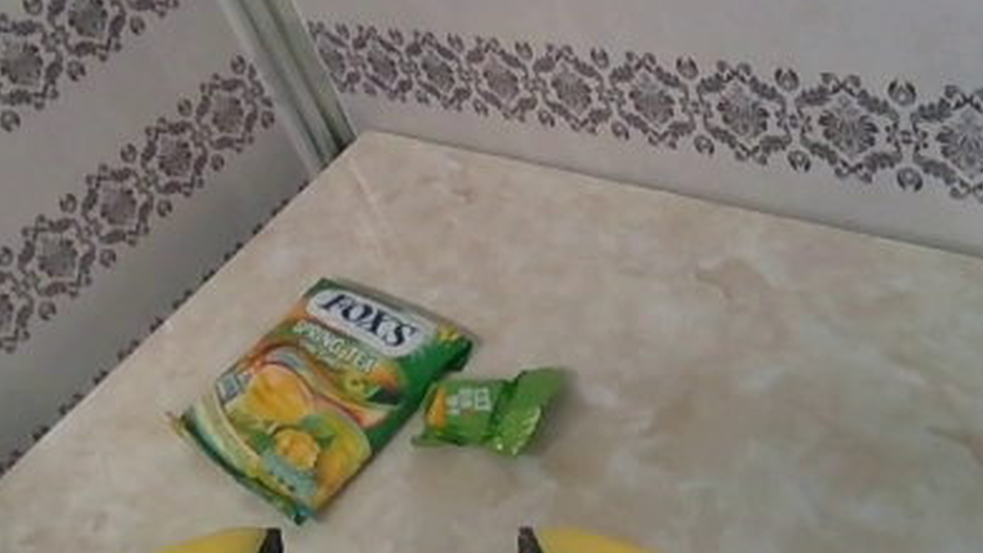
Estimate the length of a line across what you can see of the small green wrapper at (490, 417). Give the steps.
Real span: about 3.7 cm
Edge pixels: (490, 380), (490, 448)
Apparent span = 448 - 380 = 68 px
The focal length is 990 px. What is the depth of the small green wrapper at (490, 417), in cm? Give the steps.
Depth = focal length * real span / apparent span = 990 * 3.7 / 68 = 53.9 cm
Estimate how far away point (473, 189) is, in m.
0.72
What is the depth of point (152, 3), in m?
0.74
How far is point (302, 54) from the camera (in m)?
0.82
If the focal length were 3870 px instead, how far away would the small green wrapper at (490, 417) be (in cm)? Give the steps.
Depth = focal length * real span / apparent span = 3870 * 3.7 / 68 = 210.6 cm
